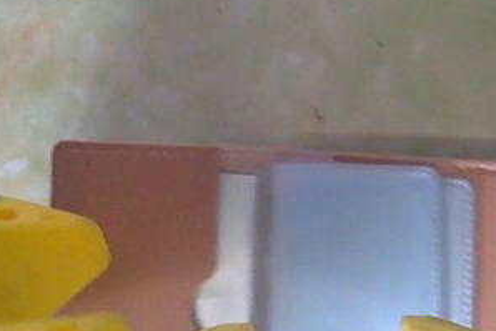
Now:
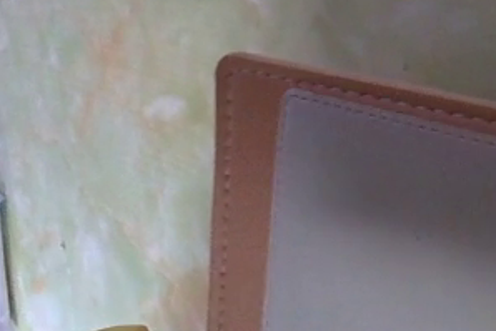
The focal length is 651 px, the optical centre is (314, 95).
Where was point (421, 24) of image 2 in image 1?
[160, 100]
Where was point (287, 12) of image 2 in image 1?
[96, 99]
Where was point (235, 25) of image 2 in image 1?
[65, 109]
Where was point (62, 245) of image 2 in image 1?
out of view
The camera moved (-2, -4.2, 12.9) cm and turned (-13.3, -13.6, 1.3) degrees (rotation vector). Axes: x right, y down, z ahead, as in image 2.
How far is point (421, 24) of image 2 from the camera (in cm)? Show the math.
Match in image 1: (160, 100)
Lens distortion: small
Corrected for the turn = (160, 100) rotated by (13.3, 13.6, -1.3) degrees = (315, -51)
Parallax in x = 315 - 421 = -106 px
Pixels from centre = 315 - 314 = 1 px
Depth = (focal length * move right - pixels from centre * move ahead) / parallax = (651 * (-2) - 1 * 12.9) / (-106) = (-1302 - 12.9) / (-106) = -1314.9 / (-106) = 12.4 cm
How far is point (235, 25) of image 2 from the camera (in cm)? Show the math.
Match in image 1: (65, 109)
Lens distortion: small
Corrected for the turn = (65, 109) rotated by (13.3, 13.6, -1.3) degrees = (226, -37)
Parallax in y = -37 - 25 = -62 px
Pixels from centre = -37 - 95 = -132 px
Depth = (focal length * move down - pixels from centre * move ahead) / parallax = (651 * (-4.2) - (-132) * 12.9) / (-62) = (-2734.2 - (-1702.8)) / (-62) = -1031.4 / (-62) = 16.6 cm
